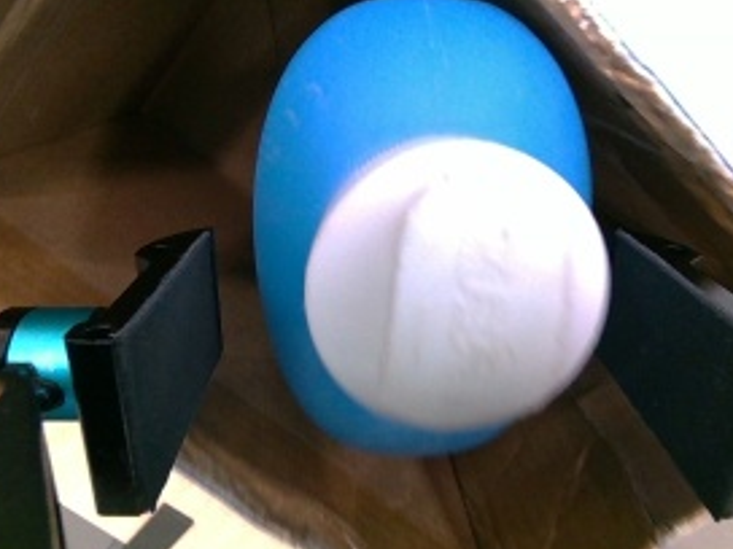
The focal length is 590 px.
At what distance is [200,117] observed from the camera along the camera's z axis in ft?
0.77

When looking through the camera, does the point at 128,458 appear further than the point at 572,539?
No

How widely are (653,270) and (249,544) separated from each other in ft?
0.98

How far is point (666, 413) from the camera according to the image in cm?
8.8

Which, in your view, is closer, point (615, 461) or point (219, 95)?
point (615, 461)

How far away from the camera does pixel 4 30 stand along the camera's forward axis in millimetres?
86

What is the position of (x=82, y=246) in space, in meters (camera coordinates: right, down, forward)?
(-0.058, -0.006, 0.119)

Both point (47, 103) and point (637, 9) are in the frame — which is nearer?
point (47, 103)

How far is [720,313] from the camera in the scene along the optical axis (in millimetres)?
76

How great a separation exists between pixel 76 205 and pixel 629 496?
0.14 metres

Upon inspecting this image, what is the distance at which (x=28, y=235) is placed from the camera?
112 mm

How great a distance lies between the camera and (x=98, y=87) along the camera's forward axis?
155mm

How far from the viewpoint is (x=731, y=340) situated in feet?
0.24

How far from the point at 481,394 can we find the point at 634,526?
61 mm

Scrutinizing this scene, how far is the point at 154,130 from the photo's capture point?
219mm

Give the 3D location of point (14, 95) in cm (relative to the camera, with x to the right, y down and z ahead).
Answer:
(-6.6, -3.4, 10.7)

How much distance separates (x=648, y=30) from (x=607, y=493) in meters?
0.19
